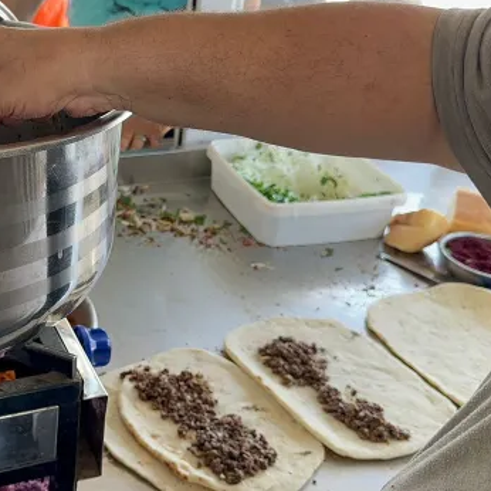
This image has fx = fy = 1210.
Prompt: How much is the width of the tortilla with ground meat located at [346, 378]? Answer in a sentence.
Response: The width of the tortilla with ground meat located at [346, 378] is 0.12 m.

Prompt: What's the distance to the tortilla with ground meat located at [346, 378] from the camera position? Answer in a sentence.
Response: Along the camera's viewing axis, the tortilla with ground meat located at [346, 378] is 1.31 m out.

